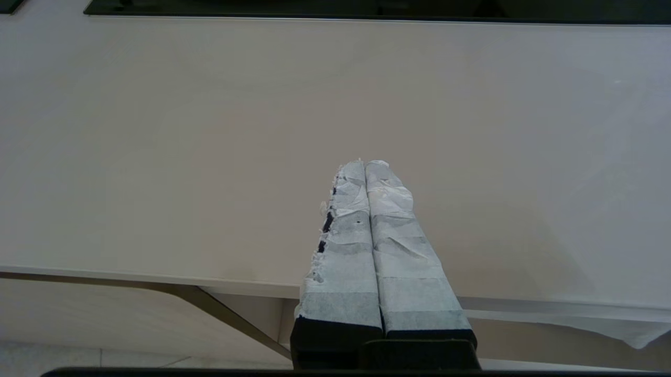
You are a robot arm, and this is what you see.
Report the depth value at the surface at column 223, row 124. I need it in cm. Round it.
That's 28 cm.
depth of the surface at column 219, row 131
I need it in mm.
Approximately 275 mm.
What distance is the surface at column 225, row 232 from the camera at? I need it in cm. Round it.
The depth is 23 cm.
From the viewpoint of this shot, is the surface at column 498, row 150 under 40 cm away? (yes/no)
Yes
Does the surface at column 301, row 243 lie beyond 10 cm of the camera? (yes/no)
Yes
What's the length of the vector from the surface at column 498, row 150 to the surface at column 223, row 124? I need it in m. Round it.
About 0.22 m apart.
